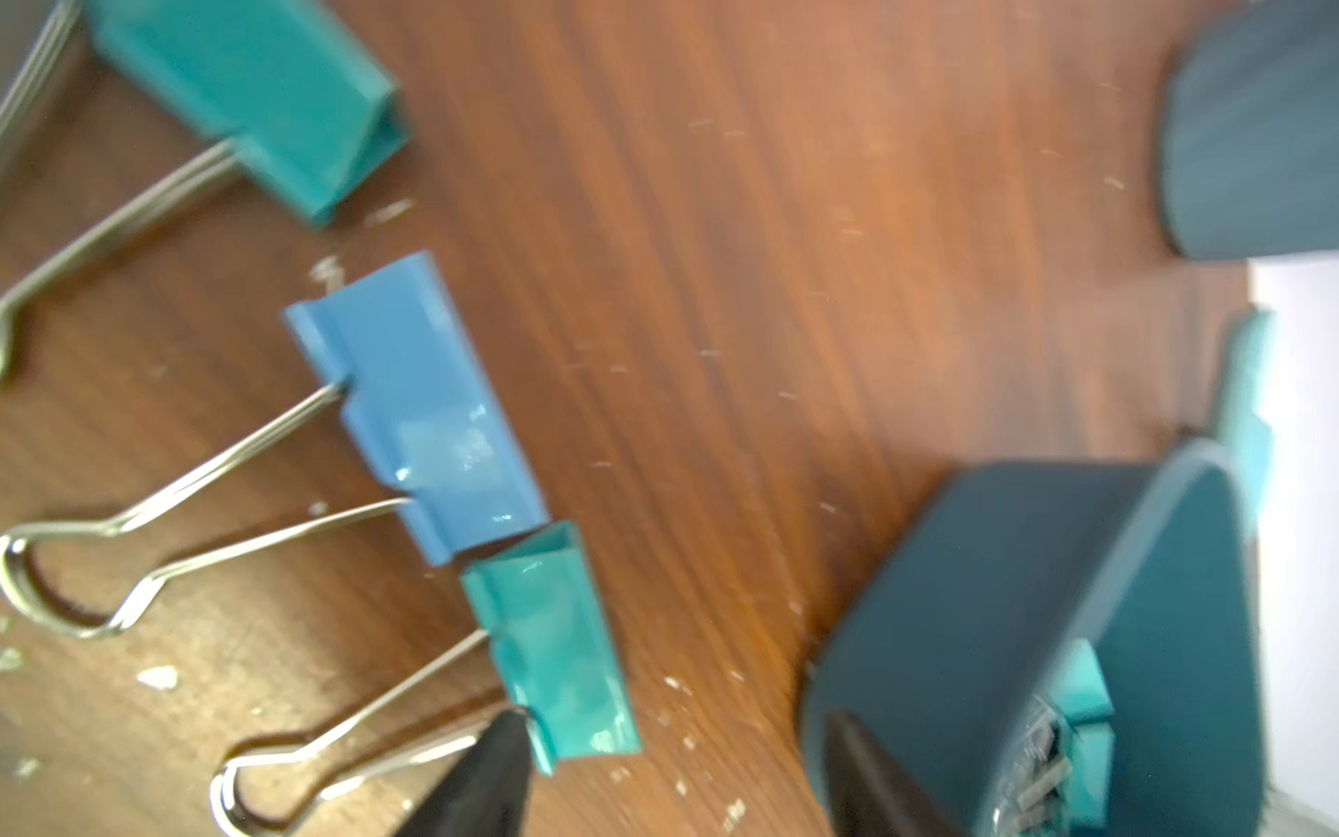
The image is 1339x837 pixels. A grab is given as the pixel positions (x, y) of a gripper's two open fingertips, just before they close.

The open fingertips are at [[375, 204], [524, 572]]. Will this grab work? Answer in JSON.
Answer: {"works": false, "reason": "blocked"}

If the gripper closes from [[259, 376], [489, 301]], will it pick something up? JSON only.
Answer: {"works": true}

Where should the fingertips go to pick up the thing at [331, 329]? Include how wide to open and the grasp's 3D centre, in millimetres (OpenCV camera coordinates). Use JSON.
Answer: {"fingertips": [[209, 430], [570, 364]], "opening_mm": 65, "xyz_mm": [-51, -10, 95]}

